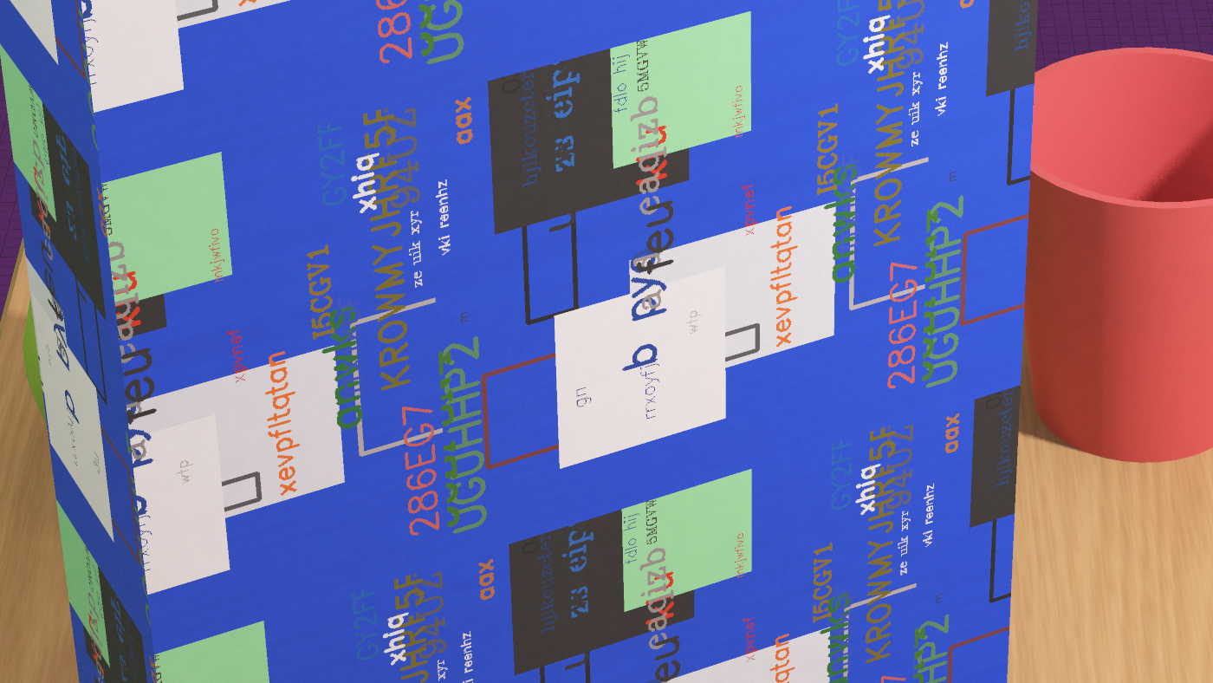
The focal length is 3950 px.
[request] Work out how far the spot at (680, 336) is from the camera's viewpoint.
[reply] It's about 763 millimeters away.
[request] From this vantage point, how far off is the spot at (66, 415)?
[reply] Maybe 758 millimeters.
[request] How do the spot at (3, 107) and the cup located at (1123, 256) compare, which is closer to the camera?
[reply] I'd say the cup located at (1123, 256).
